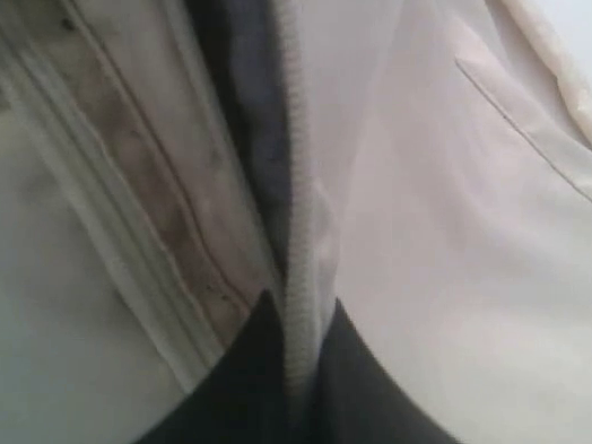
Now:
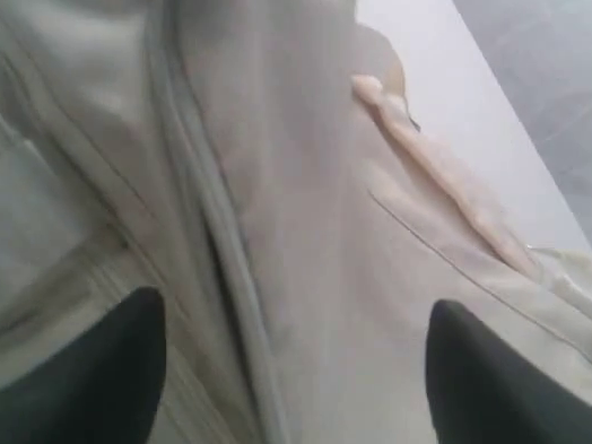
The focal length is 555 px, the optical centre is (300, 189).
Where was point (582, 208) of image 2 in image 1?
out of view
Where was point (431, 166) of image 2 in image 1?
[531, 28]
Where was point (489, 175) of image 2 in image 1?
[581, 63]
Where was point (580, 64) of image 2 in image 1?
out of view
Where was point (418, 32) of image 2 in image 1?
out of view
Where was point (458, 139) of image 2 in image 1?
[551, 12]
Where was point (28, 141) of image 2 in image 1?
out of view
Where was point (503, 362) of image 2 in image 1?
on the gripper
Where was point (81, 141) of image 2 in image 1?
out of view
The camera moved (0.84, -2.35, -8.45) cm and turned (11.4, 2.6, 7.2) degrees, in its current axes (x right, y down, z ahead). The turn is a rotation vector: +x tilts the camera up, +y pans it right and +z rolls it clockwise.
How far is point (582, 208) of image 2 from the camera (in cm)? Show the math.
Match in image 1: out of view, so can't triangulate
Depth: about 71.4 cm
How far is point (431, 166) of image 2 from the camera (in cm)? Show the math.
Match in image 1: (531, 28)
Lens distortion: small
With the camera's turn undone = (531, 28) rotated by (-11.4, -2.6, -7.2) degrees = (479, 120)
Shift in x = 479 - 431 = 48 px
Pixels from centre = 479 - 300 = 179 px
Depth = (focal length * move right - pixels from centre * move ahead) / shift = (555 * 0.84 - 179 * (-8.45)) / 48 = (466.2 - (-1512.55)) / 48 = 1978.75 / 48 = 41.2 cm
